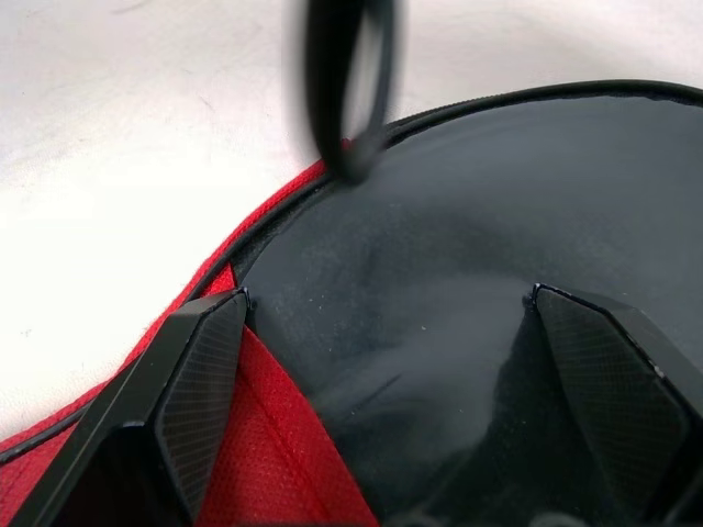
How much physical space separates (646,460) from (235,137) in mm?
134

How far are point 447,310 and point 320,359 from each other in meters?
0.03

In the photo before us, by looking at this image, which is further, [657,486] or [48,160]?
[48,160]

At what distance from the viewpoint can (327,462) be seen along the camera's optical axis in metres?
0.08

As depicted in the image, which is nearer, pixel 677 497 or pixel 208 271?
pixel 677 497

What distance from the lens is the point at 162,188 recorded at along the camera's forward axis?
0.13m

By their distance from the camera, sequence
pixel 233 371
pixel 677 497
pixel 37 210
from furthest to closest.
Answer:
pixel 37 210
pixel 233 371
pixel 677 497

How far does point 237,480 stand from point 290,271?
0.155 feet

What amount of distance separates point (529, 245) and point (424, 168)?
3.5cm

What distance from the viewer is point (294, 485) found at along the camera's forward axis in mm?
79

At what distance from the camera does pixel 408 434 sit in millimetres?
90

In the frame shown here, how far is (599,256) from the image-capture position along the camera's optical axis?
0.11m

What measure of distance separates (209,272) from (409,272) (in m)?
0.05

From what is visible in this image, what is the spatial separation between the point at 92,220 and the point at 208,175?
3.6 centimetres

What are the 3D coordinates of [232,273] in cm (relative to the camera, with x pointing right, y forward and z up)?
(-2.7, 10.4, -0.3)

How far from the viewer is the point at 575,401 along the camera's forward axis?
8.3cm

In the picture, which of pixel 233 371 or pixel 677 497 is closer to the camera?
pixel 677 497

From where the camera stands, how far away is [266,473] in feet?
0.27

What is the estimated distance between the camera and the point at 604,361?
7.5cm

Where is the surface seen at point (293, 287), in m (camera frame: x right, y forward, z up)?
(-0.013, 0.105, -0.006)

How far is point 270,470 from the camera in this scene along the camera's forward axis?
0.08 meters

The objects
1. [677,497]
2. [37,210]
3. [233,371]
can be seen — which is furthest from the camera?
[37,210]

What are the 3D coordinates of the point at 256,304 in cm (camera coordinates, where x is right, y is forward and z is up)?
(-2.1, 10.2, -1.0)
